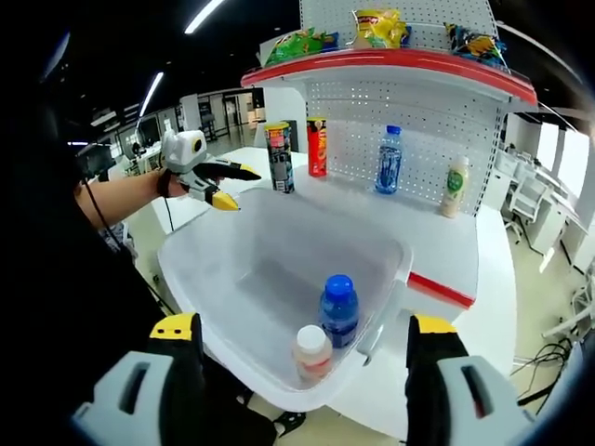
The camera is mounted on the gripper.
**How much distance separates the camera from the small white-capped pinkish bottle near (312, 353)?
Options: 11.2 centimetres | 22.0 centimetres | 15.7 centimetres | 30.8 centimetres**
22.0 centimetres

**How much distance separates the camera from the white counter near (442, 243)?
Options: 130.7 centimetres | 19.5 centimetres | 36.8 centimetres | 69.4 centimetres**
36.8 centimetres

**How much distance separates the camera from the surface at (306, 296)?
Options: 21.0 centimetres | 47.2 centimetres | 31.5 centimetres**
47.2 centimetres

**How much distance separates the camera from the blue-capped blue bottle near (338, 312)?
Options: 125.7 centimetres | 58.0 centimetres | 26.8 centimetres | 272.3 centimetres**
26.8 centimetres

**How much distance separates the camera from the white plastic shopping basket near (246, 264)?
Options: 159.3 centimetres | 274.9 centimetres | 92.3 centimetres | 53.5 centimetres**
53.5 centimetres

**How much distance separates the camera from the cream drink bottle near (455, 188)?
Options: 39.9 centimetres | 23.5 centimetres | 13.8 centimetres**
39.9 centimetres

